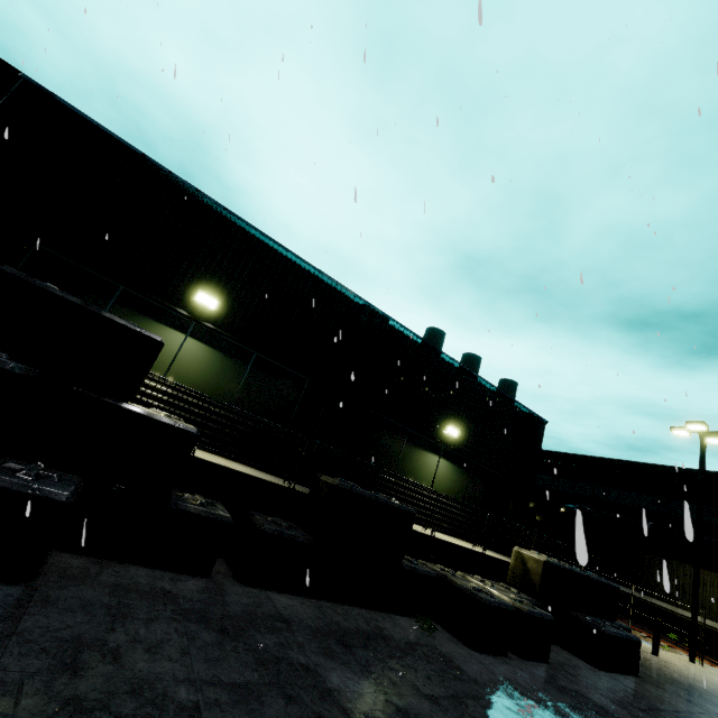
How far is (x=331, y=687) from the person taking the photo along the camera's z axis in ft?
12.0

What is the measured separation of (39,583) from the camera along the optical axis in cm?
352

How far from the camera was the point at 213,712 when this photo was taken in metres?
2.75

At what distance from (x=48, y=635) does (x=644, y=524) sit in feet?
17.4

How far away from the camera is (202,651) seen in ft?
11.3

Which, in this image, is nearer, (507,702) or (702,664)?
(507,702)

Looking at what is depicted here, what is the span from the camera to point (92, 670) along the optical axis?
271 cm

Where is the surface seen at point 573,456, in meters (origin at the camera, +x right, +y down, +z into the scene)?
(19.62, 8.86, 32.78)

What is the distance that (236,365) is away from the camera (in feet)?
27.3

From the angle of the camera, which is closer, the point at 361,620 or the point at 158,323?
the point at 361,620

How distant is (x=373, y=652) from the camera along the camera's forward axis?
4766mm

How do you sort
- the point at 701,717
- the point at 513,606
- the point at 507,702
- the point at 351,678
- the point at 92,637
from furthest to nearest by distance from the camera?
the point at 701,717, the point at 513,606, the point at 507,702, the point at 351,678, the point at 92,637

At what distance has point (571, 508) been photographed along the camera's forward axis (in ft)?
97.9

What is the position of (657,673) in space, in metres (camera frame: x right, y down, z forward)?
(8.41, 8.85, 10.09)

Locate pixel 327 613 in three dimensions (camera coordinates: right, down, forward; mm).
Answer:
(-488, 3882, 5484)

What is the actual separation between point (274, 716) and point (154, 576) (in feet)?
8.22

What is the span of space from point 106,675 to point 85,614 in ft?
2.88

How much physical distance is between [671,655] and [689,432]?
9768 mm

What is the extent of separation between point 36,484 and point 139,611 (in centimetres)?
167

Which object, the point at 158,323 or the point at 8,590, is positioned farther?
the point at 158,323

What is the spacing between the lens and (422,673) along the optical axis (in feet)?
15.4

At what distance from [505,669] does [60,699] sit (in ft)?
21.0

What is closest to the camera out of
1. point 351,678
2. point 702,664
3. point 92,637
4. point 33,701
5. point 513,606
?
point 33,701
